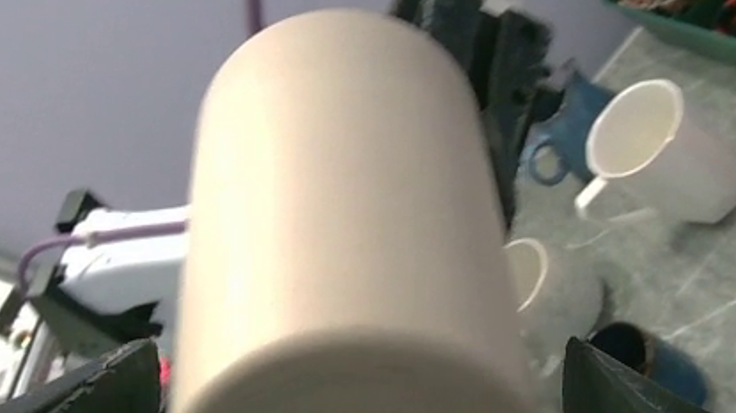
> I'd like to know the width of the white mug located at (662, 130). Use millimetres. No need to be exact.
about 107 mm
> Looking at this photo, what's the depth of the white mug located at (662, 130), in millimetres? No need to be exact.
about 542 mm
> For this image, determine the depth of the dark blue mug located at (623, 342). Use millimetres. No need to be exact.
about 515 mm
